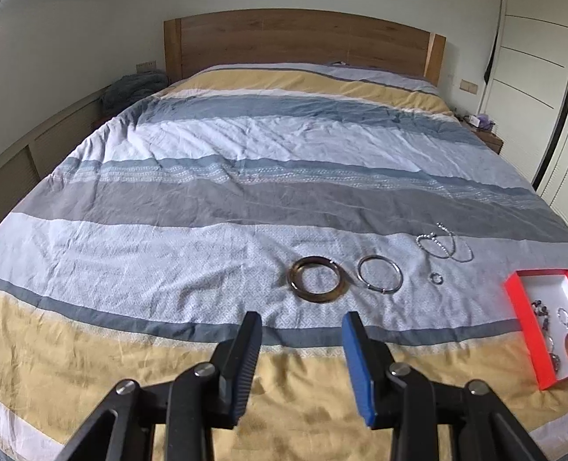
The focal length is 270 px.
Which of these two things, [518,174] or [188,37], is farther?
[188,37]

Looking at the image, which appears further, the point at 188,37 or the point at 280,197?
the point at 188,37

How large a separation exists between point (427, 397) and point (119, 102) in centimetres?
193.2

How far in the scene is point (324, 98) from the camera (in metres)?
1.106

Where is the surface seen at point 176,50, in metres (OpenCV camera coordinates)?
(-0.732, -1.208, 1.412)

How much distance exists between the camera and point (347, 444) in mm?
194

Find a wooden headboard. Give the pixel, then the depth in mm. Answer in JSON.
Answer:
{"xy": [300, 39], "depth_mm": 1392}

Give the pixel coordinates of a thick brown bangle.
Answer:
(318, 279)

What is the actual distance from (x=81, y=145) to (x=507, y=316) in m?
1.174

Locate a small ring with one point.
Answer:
(437, 277)

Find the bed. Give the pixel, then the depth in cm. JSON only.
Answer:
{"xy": [262, 136], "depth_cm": 74.2}

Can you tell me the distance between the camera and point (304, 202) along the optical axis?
1.604 feet

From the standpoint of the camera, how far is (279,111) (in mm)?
924

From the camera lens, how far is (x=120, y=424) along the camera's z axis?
0.048 meters

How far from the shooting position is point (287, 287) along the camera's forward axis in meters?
0.347

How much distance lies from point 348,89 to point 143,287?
51.18 inches

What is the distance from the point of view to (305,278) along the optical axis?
14.19 inches

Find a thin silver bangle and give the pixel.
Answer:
(380, 274)

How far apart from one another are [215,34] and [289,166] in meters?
1.438

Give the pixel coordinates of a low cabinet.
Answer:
(19, 157)

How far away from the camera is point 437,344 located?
0.283 metres

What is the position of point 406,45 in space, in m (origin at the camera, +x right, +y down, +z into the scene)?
(0.773, -1.244, 1.344)

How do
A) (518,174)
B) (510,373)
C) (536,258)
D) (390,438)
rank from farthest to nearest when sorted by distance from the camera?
(518,174) > (536,258) > (510,373) > (390,438)
